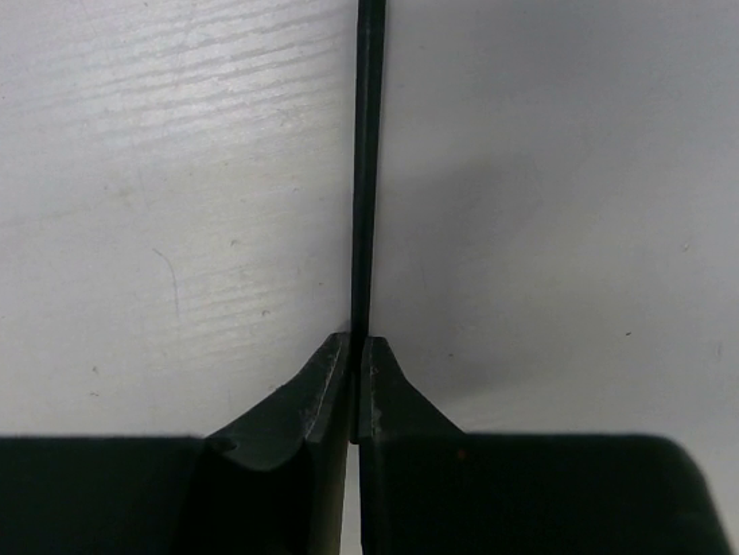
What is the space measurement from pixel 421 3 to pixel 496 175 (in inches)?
1.67

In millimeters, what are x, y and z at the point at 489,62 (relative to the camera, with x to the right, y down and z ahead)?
(27, -49, 120)

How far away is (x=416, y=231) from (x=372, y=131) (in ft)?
0.088

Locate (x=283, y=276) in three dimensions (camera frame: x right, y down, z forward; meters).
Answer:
(-0.022, 0.000, 0.138)

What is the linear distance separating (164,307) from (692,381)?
0.493ft

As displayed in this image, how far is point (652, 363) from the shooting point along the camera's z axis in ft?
0.483

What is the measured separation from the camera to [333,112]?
0.123m

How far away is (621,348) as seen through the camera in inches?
5.72

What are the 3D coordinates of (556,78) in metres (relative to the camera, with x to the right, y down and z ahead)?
(0.043, -0.046, 0.121)

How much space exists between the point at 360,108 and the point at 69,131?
0.227 ft

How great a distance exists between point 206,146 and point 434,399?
91 millimetres

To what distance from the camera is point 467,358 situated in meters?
0.147

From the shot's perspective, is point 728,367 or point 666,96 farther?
point 728,367

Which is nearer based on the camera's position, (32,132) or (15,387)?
(32,132)

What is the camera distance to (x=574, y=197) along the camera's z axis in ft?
0.428

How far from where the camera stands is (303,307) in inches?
5.55

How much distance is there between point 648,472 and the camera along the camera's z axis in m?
0.032

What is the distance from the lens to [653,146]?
0.126m

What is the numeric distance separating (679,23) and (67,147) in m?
0.145

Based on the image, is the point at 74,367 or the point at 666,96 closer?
the point at 666,96

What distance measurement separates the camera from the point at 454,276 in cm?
13.8
